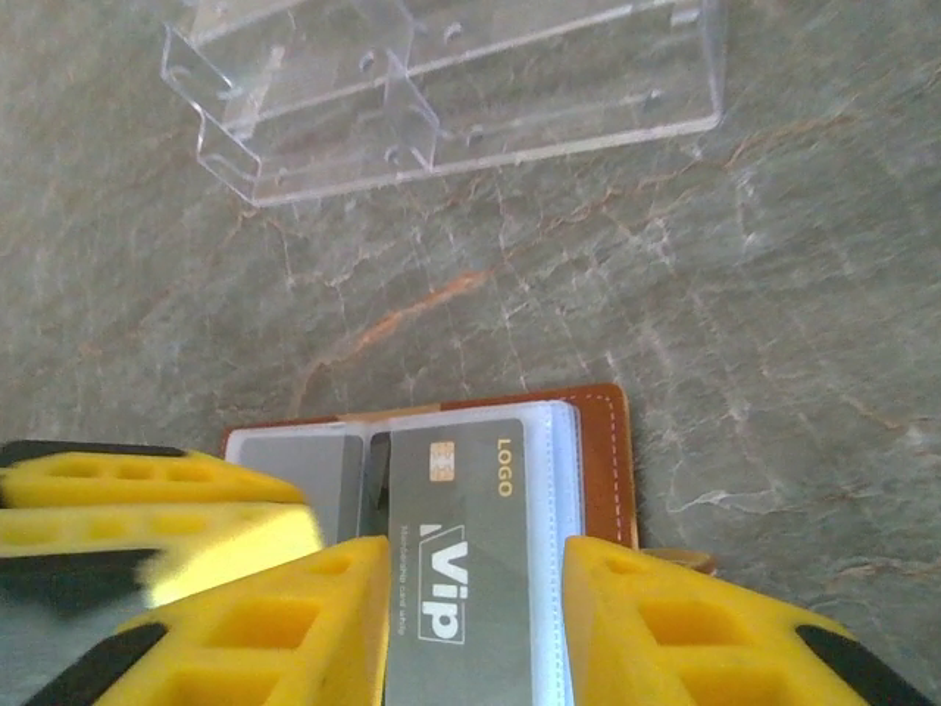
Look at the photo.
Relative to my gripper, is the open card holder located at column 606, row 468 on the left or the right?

Right, judging by the image.

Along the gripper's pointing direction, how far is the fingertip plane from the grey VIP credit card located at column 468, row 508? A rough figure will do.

Roughly 5 cm.

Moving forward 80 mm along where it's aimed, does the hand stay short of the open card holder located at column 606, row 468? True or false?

false

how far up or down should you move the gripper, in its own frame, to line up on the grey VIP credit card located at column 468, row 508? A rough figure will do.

The gripper should go 3 cm down.

